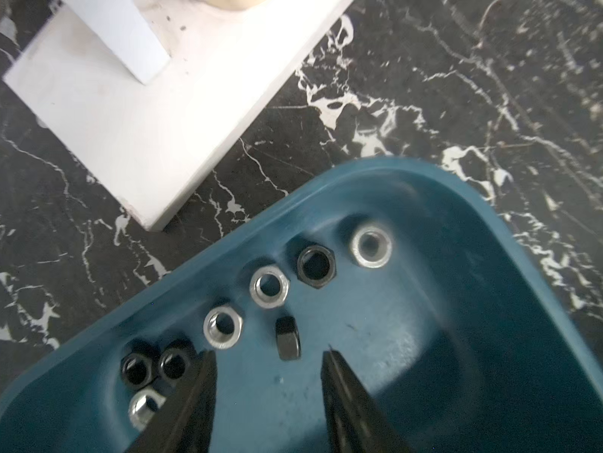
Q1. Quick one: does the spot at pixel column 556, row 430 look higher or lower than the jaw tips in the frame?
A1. lower

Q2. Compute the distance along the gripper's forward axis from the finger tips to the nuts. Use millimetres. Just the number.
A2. 66

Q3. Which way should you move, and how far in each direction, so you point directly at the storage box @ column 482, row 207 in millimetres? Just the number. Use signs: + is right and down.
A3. 80, -48

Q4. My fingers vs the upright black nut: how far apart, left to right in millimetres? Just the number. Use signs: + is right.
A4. 9

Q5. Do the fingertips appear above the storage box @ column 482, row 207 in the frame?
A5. no

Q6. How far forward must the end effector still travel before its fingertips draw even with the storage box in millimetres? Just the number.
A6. 26

